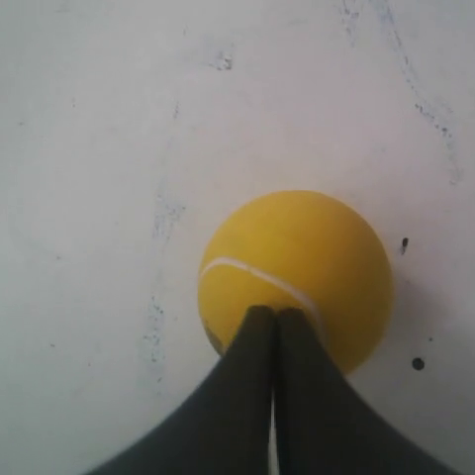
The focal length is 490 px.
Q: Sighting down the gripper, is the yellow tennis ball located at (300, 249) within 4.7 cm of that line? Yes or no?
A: Yes
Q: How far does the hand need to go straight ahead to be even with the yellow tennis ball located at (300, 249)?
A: 1.5 cm
